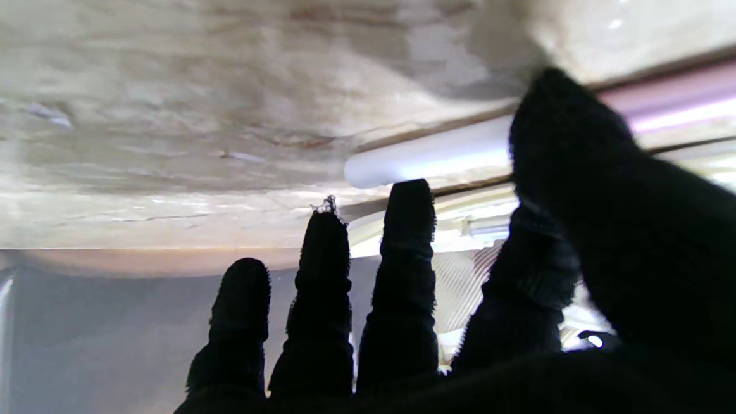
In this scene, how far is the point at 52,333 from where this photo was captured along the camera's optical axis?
0.326 meters

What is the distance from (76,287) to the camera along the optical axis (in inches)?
13.75

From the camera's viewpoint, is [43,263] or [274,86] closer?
[274,86]

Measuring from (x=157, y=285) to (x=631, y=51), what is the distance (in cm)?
45.7

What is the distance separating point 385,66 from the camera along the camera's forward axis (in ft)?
0.221

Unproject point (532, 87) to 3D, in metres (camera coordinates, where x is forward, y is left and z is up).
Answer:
(0.077, -0.037, 0.027)

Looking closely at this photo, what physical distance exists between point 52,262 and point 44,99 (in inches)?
14.78

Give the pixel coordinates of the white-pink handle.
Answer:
[433, 157]

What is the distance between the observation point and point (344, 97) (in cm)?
7.9

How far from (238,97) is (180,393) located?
0.418 m

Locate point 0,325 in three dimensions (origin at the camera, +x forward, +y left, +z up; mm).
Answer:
(304, 328, -106)

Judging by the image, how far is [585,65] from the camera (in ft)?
0.232

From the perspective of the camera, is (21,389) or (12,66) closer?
(12,66)

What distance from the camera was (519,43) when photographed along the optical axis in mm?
62

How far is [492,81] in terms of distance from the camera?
7.6 cm

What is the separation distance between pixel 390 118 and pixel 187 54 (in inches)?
1.93

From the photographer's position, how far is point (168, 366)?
1.242ft
